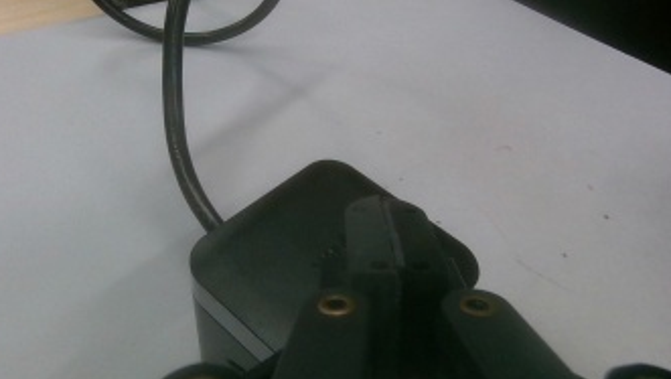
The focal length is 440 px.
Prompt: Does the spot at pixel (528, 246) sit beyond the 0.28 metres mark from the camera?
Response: no

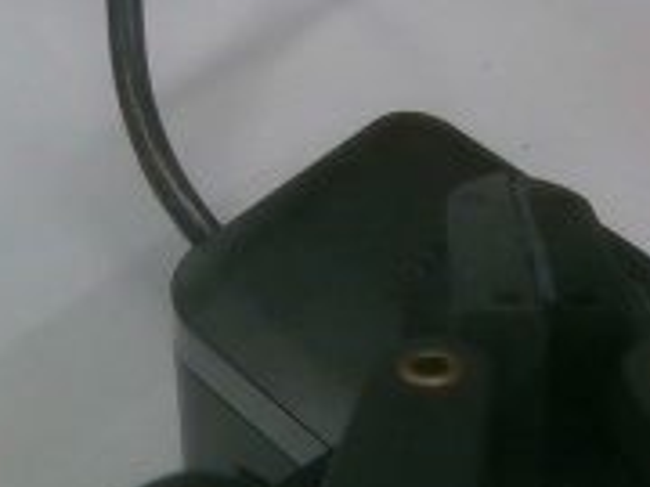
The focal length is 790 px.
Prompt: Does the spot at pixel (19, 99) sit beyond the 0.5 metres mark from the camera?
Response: no

